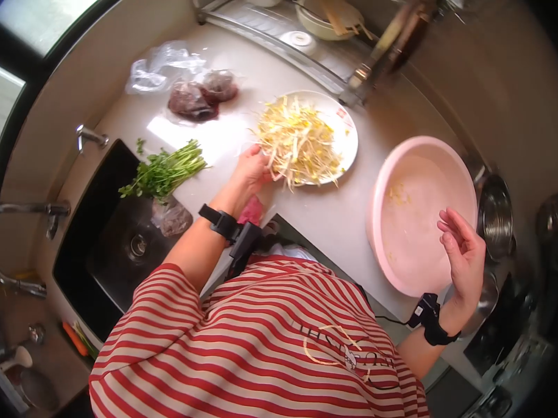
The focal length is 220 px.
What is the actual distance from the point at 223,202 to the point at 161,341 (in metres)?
0.251

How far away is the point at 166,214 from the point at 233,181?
0.368m

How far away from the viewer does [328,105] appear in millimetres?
453

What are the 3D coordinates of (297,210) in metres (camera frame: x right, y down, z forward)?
(0.040, 0.002, 0.472)

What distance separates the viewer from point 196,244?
300mm

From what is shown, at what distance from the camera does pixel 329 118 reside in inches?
18.24

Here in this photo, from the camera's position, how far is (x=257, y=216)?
46.4 cm

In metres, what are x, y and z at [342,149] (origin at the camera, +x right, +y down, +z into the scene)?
(0.142, -0.130, 0.452)

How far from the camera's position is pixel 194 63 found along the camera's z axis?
0.339 m

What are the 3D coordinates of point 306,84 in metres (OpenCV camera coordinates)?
(0.080, -0.331, 0.504)

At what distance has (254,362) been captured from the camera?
0.133 metres

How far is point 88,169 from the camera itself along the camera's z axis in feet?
1.461

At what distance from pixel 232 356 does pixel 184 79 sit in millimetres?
520

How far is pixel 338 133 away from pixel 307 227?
0.227 m

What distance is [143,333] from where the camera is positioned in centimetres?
12.0

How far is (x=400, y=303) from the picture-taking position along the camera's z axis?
48.2 cm
